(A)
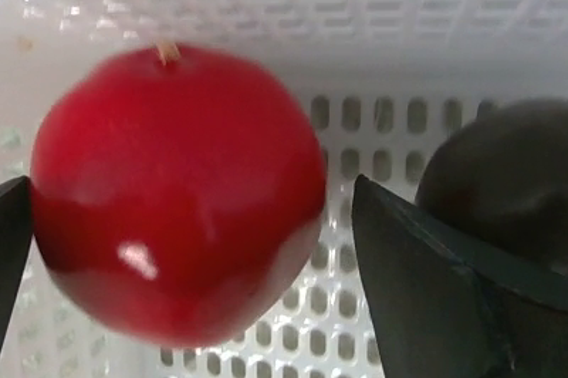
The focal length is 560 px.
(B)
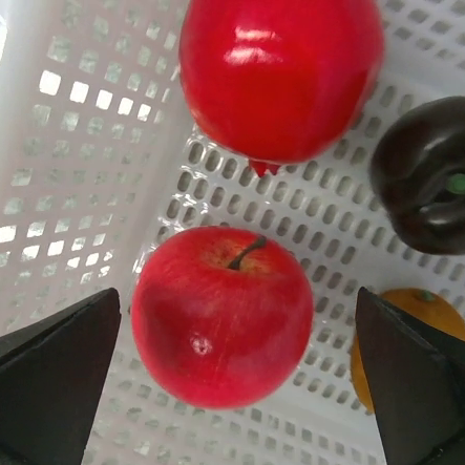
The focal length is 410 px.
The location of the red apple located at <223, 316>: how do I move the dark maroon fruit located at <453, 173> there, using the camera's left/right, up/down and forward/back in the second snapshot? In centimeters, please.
left by 8.4, down by 5.2 and back by 0.3

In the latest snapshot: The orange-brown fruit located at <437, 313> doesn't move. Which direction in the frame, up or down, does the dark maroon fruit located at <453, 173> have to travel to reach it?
down

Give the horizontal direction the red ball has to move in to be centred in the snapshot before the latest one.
right

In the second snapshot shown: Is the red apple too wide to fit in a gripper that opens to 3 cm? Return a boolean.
true

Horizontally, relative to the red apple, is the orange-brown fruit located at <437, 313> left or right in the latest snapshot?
right

